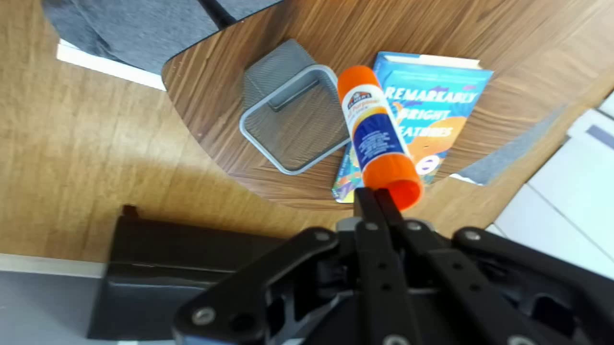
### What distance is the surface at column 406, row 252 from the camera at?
11.8 cm

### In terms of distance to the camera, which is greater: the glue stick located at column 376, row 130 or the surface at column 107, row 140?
The surface at column 107, row 140

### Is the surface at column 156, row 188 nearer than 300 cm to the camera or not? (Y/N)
Y

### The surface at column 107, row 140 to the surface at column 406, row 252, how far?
162.6 cm

